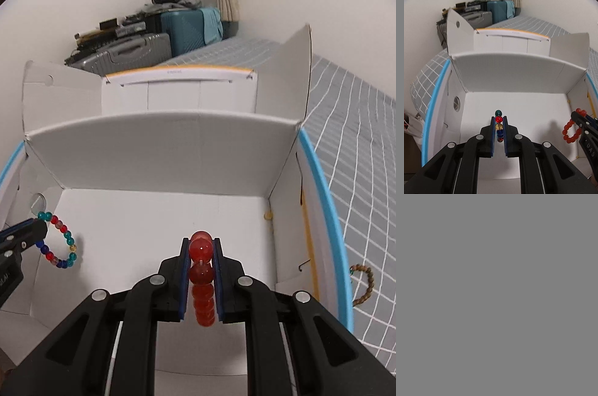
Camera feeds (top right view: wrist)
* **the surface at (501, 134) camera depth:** 121 mm
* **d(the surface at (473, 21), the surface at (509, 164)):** 828 mm
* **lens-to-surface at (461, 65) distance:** 162 mm
